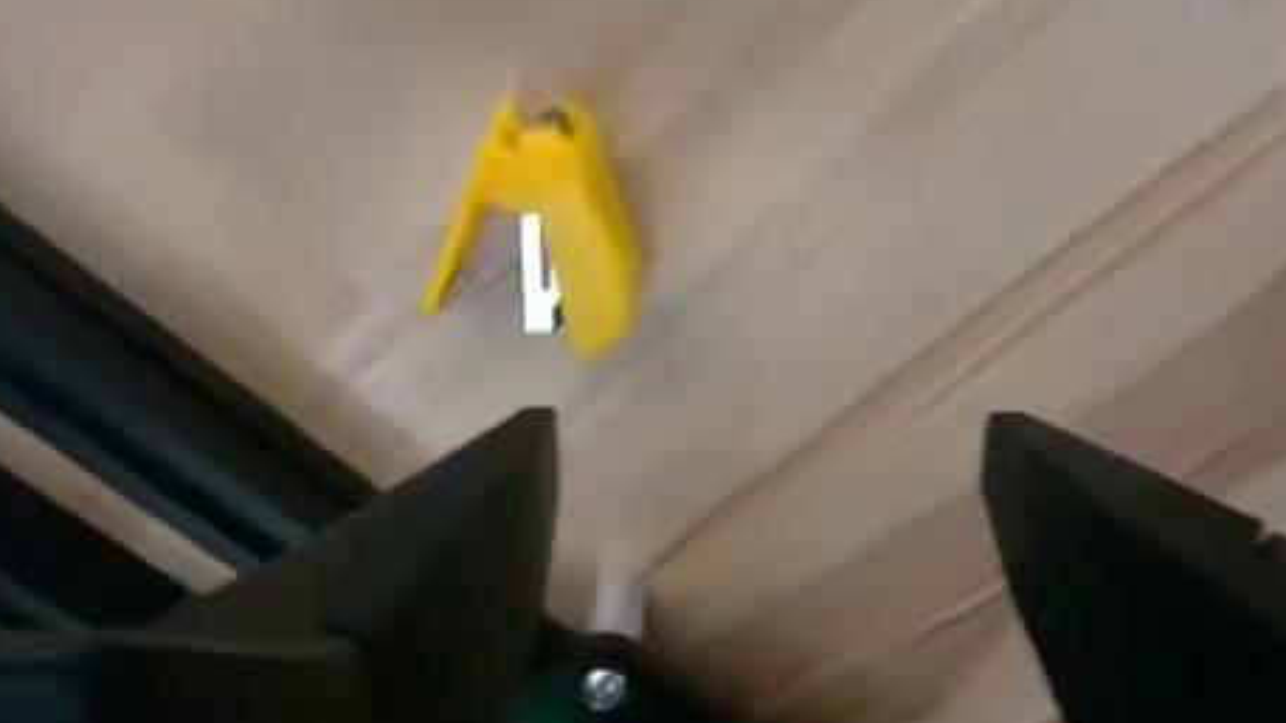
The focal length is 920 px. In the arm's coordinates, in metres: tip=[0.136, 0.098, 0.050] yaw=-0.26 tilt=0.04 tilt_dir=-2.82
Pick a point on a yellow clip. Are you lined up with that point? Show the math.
Yellow clip: at (538, 164)
Spot straight below the gripper: (760, 293)
Gap right in the picture ≈ -0.035 m
Gap up in the picture ≈ 0.028 m
Picture right, in the arm's axes = (cos(yaw), sin(yaw)) = (cos(-0.26), sin(-0.26)) = (0.966, -0.257)
Picture up, in the arm's axes = (-sin(yaw), cos(yaw)) = (0.257, 0.966)
Move = gap right × picture right + gap up × picture up = -0.035 × (0.966, -0.257) + 0.028 × (0.257, 0.966) = (-0.027, 0.036) m
New position = tip + move = (0.136, 0.098) + (-0.027, 0.036) = (0.109, 0.134) m
Length of the move = √((-0.027)² + 0.036²) = 0.045 m
Lined up (within 0.02 m)? 0.045 ≥ 0.02, so no
